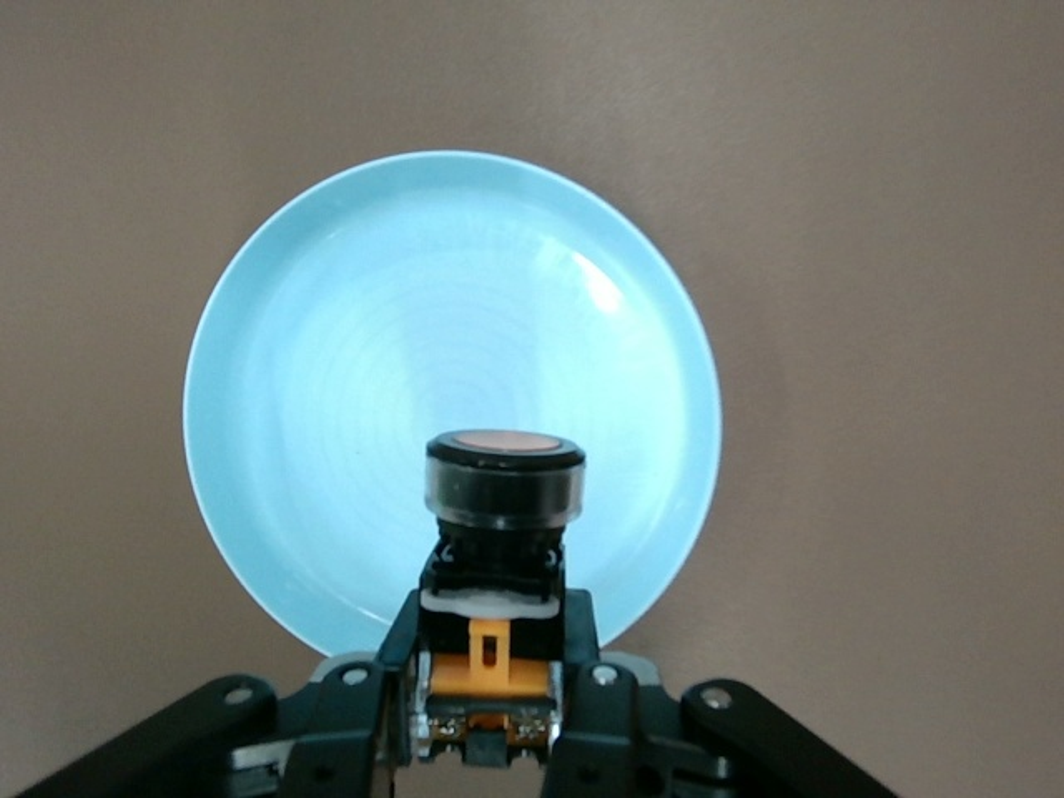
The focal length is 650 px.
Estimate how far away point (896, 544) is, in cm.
23.4
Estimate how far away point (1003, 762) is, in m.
0.239
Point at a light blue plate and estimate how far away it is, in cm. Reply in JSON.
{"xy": [426, 295], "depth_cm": 23.3}
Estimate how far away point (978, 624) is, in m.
0.235
